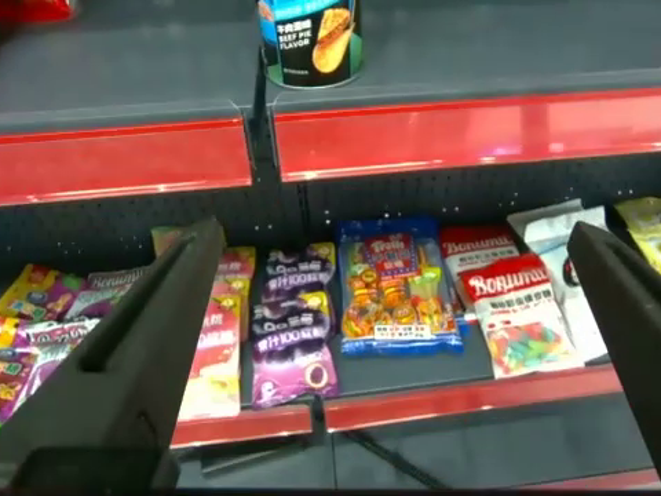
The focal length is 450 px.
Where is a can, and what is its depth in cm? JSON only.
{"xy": [311, 28], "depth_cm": 25.2}
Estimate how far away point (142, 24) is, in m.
0.357
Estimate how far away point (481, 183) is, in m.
0.712
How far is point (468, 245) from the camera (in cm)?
71.5
